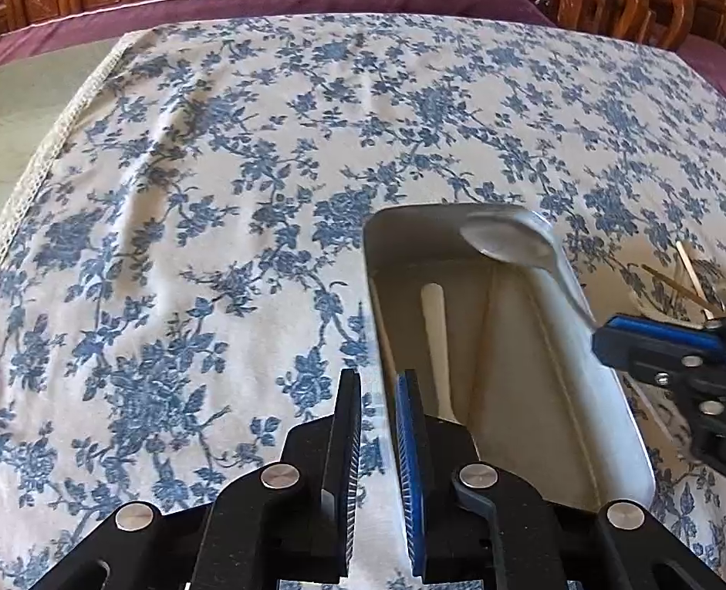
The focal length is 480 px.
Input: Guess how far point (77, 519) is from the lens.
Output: 21 cm
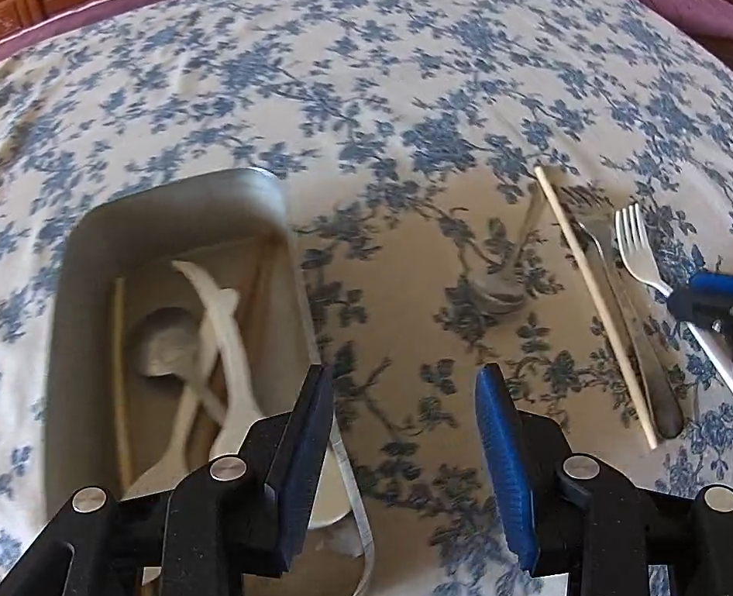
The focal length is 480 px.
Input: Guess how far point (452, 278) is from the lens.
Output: 26 cm
